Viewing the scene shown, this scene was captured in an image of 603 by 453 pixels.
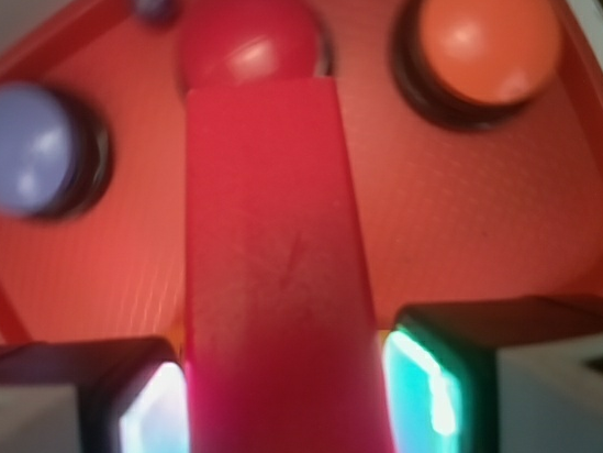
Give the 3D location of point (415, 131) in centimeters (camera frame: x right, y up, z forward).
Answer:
(6.6, 5.5, 21.2)

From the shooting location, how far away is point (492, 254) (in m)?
0.22

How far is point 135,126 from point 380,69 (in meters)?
0.15

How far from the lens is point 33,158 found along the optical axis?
185 mm

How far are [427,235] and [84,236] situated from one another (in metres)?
0.21

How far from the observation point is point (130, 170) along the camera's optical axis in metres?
0.22

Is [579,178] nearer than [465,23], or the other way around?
[465,23]

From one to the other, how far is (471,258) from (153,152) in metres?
0.20

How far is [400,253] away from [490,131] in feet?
0.29

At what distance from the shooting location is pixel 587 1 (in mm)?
202

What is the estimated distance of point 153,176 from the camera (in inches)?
8.53

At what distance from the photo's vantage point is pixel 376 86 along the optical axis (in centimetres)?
20.9

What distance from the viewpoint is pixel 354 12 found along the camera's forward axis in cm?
20.5

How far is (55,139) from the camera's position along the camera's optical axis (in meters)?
0.19

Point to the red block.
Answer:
(276,282)

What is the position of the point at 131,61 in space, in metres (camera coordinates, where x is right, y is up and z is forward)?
(-0.102, 0.100, 0.210)

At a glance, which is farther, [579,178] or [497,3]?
[579,178]
